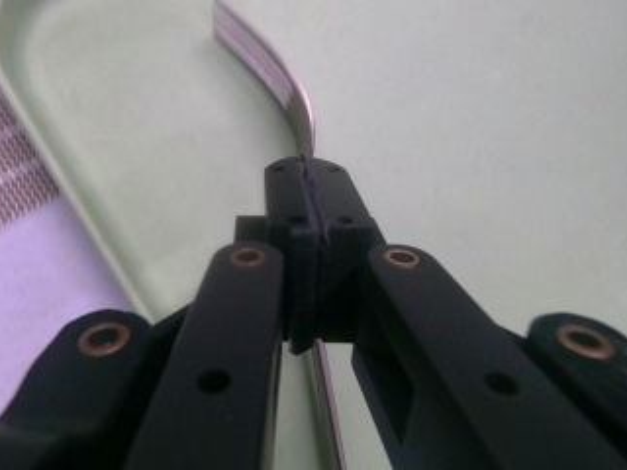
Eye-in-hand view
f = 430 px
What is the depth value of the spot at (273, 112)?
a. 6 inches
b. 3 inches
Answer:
a
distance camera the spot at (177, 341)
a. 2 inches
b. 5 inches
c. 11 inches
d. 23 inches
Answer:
a
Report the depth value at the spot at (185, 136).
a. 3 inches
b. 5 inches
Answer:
b
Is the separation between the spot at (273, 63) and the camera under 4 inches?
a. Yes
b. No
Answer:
b
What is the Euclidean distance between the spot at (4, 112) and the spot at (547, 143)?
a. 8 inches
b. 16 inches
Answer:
a
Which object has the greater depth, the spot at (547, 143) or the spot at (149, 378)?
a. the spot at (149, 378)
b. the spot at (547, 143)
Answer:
b
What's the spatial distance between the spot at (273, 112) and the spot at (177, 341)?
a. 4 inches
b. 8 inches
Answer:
a
